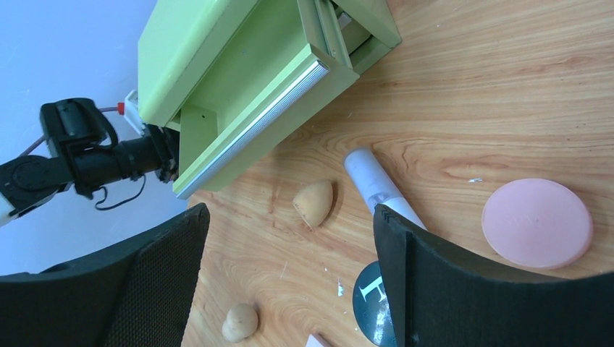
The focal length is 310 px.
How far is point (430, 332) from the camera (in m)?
0.083
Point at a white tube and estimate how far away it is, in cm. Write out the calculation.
Pixel: (373, 183)
Endpoints: (367, 205), (395, 185)
Apparent size = √((395 − 367)² + (205 − 185)²) = 34 px
True size ≈ 2.9 cm
Depth = focal length × true size ÷ apparent size = 310 × 2.9 ÷ 34 = 26.4 cm
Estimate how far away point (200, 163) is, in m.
0.317
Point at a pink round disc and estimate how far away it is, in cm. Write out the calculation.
Pixel: (536, 216)
Endpoints: (537, 178), (537, 267)
Apparent size = 267 − 178 = 89 px
True size ≈ 5.3 cm
Depth = focal length × true size ÷ apparent size = 310 × 5.3 ÷ 89 = 18.5 cm
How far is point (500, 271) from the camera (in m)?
0.072
